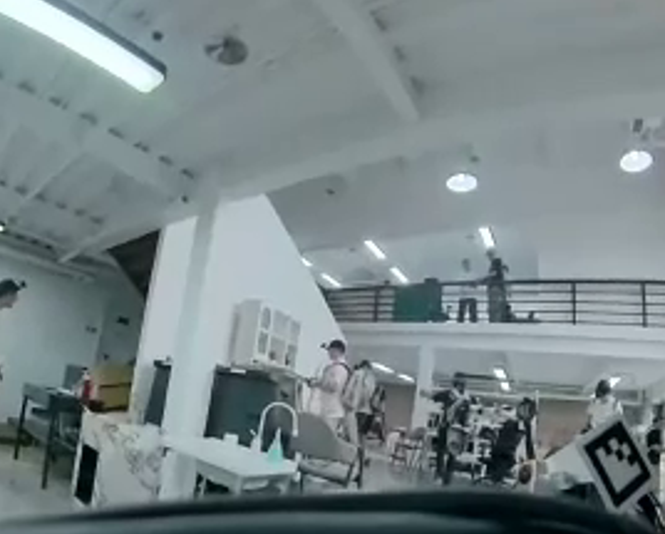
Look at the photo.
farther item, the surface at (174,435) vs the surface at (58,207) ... surface at (58,207)
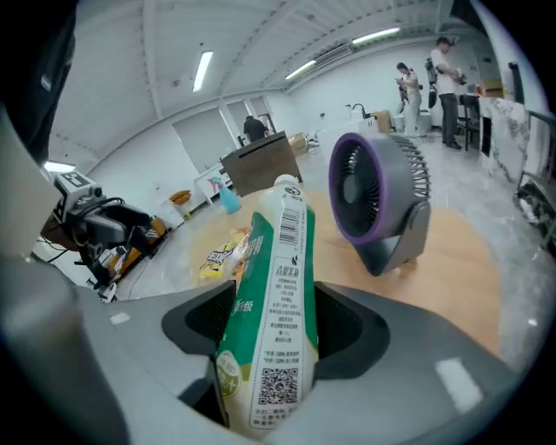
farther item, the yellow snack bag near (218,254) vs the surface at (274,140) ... surface at (274,140)
